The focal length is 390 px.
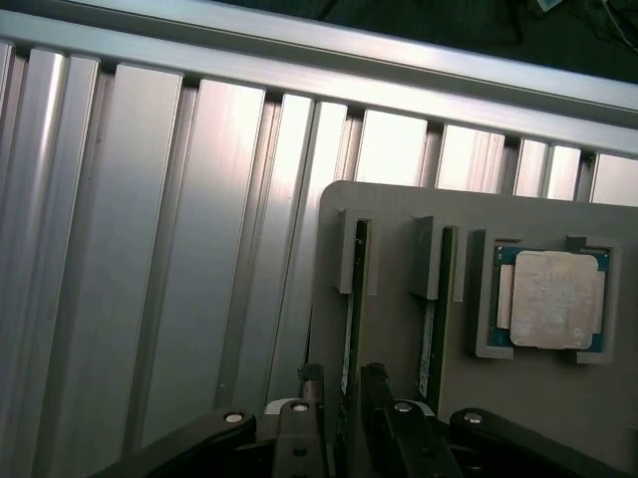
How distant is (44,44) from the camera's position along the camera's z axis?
18.1cm

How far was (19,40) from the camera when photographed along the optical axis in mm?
180

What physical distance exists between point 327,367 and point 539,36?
122.1 centimetres

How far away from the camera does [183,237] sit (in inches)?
7.26

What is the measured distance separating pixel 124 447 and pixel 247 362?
7.0cm

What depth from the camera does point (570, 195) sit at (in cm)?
19.4

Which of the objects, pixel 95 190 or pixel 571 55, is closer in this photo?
pixel 95 190

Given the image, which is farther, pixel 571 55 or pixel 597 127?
pixel 571 55

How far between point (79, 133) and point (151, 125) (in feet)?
0.111

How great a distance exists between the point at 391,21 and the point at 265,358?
1078 mm

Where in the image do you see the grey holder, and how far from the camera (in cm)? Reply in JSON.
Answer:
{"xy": [399, 214], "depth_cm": 18.3}

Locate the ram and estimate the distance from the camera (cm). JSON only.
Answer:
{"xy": [348, 319], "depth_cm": 17.3}

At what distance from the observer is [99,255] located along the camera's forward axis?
0.600 ft

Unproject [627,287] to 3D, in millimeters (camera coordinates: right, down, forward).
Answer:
(151, 21, 189)

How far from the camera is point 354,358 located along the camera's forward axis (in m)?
0.158

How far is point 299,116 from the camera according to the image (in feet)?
0.614

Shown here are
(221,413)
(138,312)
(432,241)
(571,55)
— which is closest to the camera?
(221,413)

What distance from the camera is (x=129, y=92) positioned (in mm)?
183

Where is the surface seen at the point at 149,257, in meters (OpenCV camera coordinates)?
(-0.079, 0.006, 0.184)
